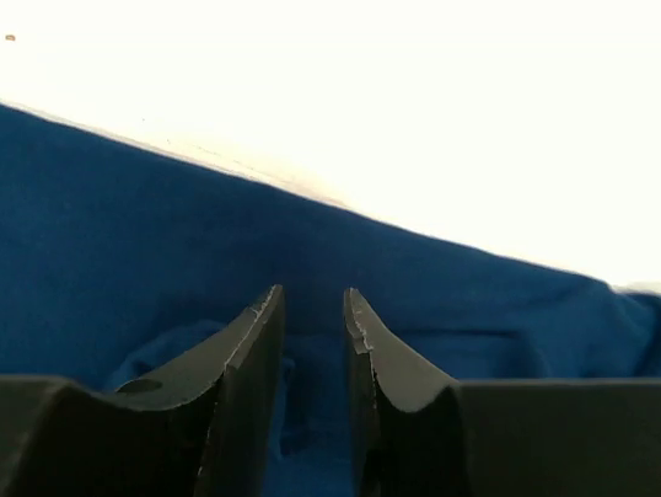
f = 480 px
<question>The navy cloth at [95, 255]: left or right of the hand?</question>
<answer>left</answer>
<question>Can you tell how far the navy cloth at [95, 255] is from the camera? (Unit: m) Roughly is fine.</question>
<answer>0.19 m</answer>
